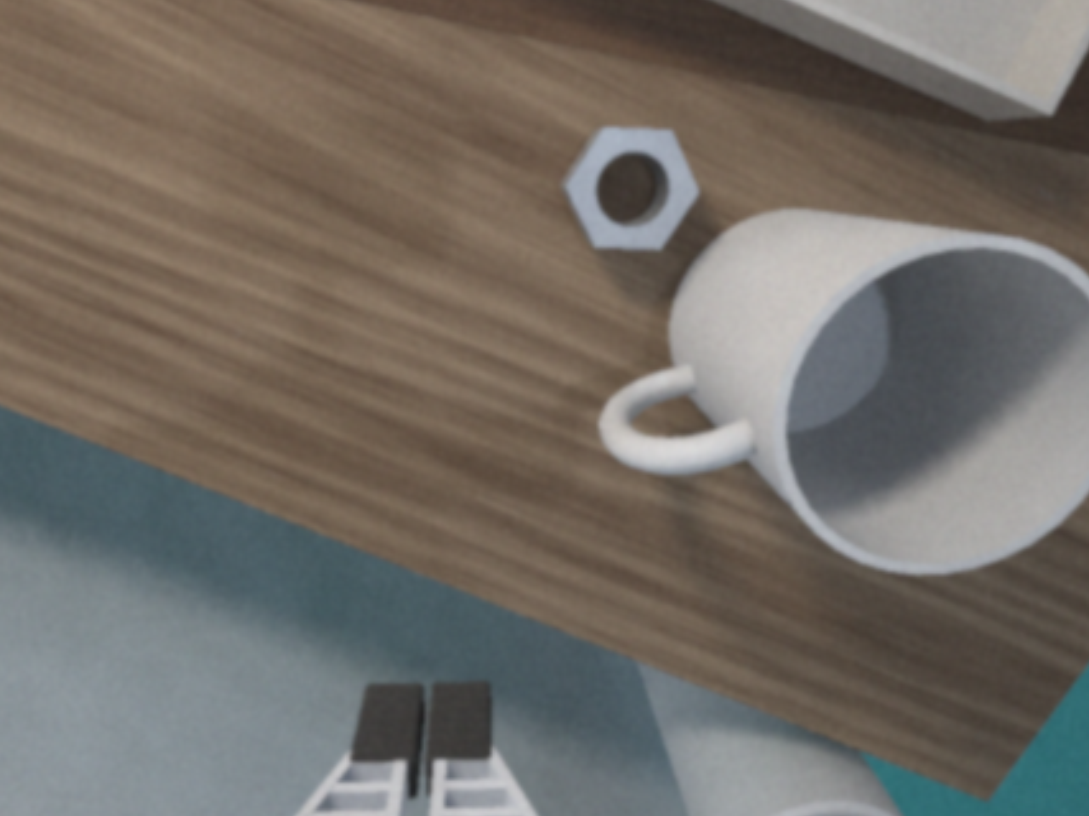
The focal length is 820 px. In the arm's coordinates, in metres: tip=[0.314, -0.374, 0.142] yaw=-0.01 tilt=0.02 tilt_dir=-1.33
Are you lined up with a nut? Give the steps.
Nut: pixel (666, 187)
Where the gripper would land: (454, 390)
Offset right in the image: about 0.074 m
Offset up in the image: about 0.073 m
Image right, in the arm's axes = (cos(yaw), sin(yaw)) = (cos(-0.01), sin(-0.01)) = (1.000, -0.010)
Image up, in the arm's axes = (-sin(yaw), cos(yaw)) = (0.010, 1.000)
Move = offset right * image right + offset up * image up = 0.074 * (1.000, -0.010) + 0.073 * (0.010, 1.000) = (0.075, 0.072) m
New position = tip + move = (0.314, -0.374) + (0.075, 0.072) = (0.389, -0.302) m
Length of the move = sqrt(0.075^2 + 0.072^2) = 0.104 m
Lined up (within 0.02 m)? 0.104 >= 0.02, so no
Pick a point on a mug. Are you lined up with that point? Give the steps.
Mug: pixel (896, 383)
Where the gripper would land: (454, 390)
Offset right in the image: about 0.160 m
Offset up in the image: about 0.003 m
Image right, in the arm's axes = (cos(yaw), sin(yaw)) = (cos(-0.01), sin(-0.01)) = (1.000, -0.010)
Image up, in the arm's axes = (-sin(yaw), cos(yaw)) = (0.010, 1.000)
Move = offset right * image right + offset up * image up = 0.160 * (1.000, -0.010) + 0.003 * (0.010, 1.000) = (0.160, 0.001) m
New position = tip + move = (0.314, -0.374) + (0.160, 0.001) = (0.474, -0.373) m
Length of the move = sqrt(0.160^2 + 0.001^2) = 0.160 m
Lined up (within 0.02 m)? 0.160 >= 0.02, so no
